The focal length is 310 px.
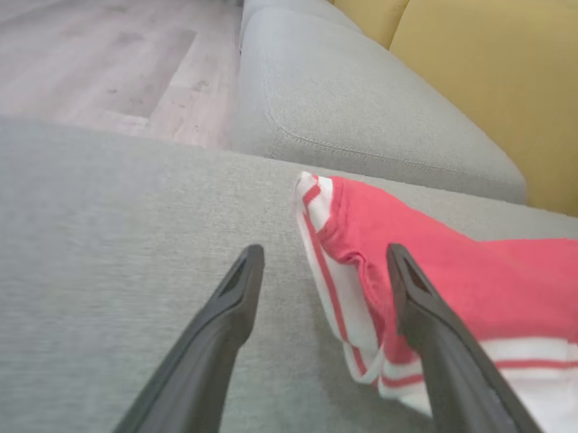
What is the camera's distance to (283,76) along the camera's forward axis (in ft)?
1.945

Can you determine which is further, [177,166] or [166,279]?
[177,166]

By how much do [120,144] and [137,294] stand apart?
0.522 ft

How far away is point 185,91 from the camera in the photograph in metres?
1.279

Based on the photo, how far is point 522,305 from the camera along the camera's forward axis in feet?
0.387

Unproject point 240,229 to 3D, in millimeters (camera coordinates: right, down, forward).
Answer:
(-31, 8, 207)

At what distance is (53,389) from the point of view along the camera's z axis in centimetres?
11.8

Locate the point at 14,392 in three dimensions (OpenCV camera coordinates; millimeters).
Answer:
(-101, 65, 115)

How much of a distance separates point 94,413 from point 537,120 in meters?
0.835

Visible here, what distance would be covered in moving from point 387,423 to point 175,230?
0.509 feet

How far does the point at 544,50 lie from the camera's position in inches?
24.38

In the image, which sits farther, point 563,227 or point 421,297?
point 563,227

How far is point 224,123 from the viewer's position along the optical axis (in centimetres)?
115.6

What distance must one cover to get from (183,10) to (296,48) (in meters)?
2.052

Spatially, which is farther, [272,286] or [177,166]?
[177,166]

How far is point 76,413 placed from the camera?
0.114 meters

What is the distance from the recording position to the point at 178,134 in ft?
3.341

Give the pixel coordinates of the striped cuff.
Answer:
[318,219]
